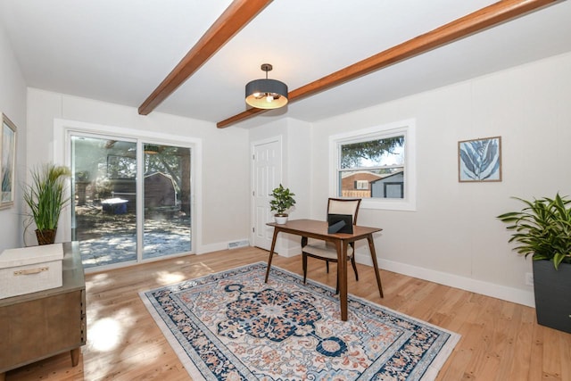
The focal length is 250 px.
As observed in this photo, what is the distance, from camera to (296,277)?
314 centimetres

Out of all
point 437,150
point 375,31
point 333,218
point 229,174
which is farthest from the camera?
point 229,174

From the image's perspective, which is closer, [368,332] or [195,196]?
[368,332]

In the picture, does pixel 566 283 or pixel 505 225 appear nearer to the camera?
pixel 566 283

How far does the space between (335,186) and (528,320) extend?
2621mm

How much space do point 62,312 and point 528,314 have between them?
3.66 m

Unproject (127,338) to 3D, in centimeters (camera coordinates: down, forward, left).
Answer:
(113, 190, 121)

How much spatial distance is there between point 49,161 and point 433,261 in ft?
16.0

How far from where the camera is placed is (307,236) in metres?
2.45

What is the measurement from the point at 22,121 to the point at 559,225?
5.24 m

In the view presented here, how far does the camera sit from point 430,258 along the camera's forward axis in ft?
9.99

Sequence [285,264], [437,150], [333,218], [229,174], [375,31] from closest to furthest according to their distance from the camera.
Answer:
[375,31] → [333,218] → [437,150] → [285,264] → [229,174]

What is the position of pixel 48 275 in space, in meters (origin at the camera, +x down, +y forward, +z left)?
(0.53, 1.54, 1.48)

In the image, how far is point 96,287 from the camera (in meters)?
2.83

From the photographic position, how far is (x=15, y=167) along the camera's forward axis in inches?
93.0

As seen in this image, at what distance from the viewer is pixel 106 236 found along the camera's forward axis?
3.58 meters

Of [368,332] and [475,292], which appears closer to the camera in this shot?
[368,332]

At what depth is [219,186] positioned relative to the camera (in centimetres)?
454

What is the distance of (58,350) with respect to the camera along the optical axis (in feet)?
5.05

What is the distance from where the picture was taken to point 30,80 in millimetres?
2744

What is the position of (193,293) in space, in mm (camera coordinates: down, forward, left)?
(1108, 2678, 997)

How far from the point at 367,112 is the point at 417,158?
993 millimetres

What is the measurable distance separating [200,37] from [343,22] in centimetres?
110
